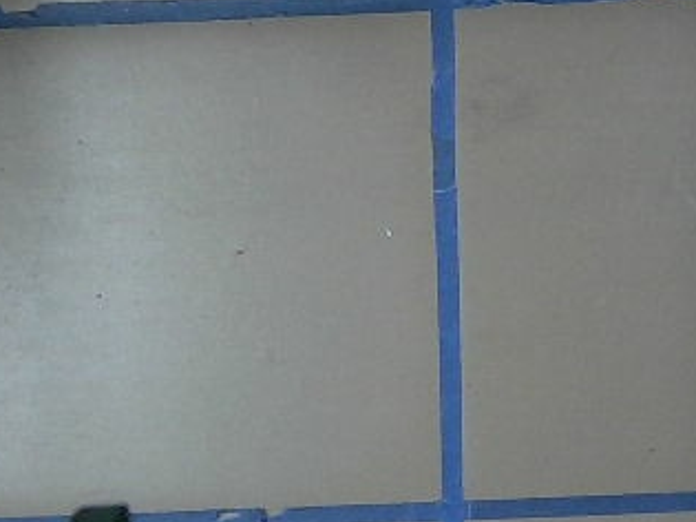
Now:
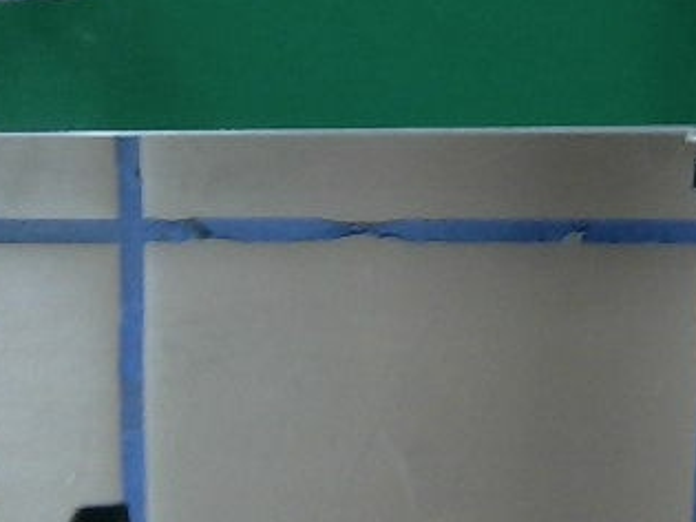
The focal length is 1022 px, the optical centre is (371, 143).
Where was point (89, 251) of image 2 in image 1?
[403, 18]
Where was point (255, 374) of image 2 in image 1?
[556, 129]
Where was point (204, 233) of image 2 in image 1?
out of view
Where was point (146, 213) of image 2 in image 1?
out of view
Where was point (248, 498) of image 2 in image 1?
[551, 246]
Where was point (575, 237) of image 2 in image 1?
out of view
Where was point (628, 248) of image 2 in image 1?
out of view
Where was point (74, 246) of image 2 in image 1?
[389, 15]
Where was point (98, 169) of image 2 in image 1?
out of view
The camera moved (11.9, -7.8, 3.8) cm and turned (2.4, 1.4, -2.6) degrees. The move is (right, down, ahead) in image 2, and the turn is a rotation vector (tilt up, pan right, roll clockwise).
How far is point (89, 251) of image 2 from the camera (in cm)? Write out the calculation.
Match in image 1: (403, 18)
Lens distortion: small
With the camera's turn undone = (403, 18) rotated by (-2.4, -1.4, 2.6) degrees = (383, 62)
Disparity in x = 383 - 89 = 294 px
Pixels from centre = 383 - 371 = 12 px
Depth = (focal length × move right - pixels from centre × move ahead) / disparity = (1022 × 11.9 - 12 × 3.8) / 294 = (12161.8 - 45.6) / 294 = 12116.2 / 294 = 41.2 cm
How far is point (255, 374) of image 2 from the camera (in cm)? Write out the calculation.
Match in image 1: (556, 129)
Lens distortion: small
With the camera's turn undone = (556, 129) rotated by (-2.4, -1.4, 2.6) degrees = (530, 180)
Disparity in x = 530 - 255 = 275 px
Pixels from centre = 530 - 371 = 159 px
Depth = (focal length × move right - pixels from centre × move ahead) / disparity = (1022 × 11.9 - 159 × 3.8) / 275 = (12161.8 - 604.2) / 275 = 11557.6 / 275 = 42.0 cm
